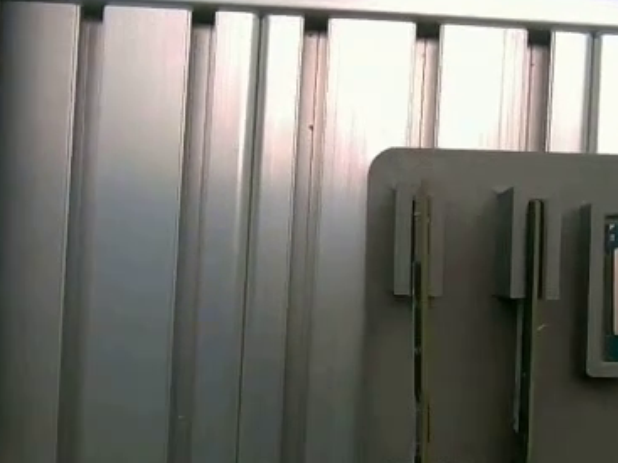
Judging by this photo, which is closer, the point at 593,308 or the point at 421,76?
the point at 593,308

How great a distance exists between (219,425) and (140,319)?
47 millimetres

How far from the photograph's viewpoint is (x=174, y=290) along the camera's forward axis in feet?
0.785

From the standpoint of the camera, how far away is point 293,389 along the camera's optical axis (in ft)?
0.766

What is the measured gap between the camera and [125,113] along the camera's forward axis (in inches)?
9.64

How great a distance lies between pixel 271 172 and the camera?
0.783 ft

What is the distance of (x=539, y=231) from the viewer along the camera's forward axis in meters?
0.199

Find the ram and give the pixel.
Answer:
(421,339)

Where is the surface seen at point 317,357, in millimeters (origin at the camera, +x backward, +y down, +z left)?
(-231, 44, -3)

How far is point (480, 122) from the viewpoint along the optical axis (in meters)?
0.232

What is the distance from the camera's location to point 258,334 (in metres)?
0.235

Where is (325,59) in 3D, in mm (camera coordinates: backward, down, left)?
(-246, -63, -7)

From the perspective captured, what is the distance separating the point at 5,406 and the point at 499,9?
225mm

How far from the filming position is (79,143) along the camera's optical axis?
0.249 metres

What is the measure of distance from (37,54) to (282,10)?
88 mm

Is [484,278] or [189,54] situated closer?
[484,278]

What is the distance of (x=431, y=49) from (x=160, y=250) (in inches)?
4.74
